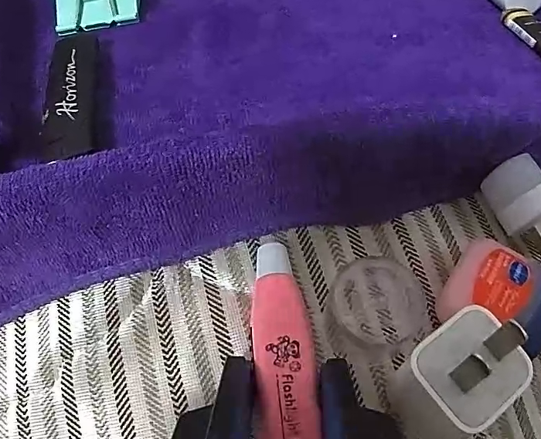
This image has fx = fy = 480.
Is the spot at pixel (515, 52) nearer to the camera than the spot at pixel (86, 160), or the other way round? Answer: spot at pixel (86, 160)
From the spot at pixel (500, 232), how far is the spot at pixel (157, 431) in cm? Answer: 12.9
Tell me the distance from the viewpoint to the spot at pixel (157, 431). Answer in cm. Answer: 11.6
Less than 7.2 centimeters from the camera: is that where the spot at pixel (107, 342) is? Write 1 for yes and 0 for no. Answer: 0
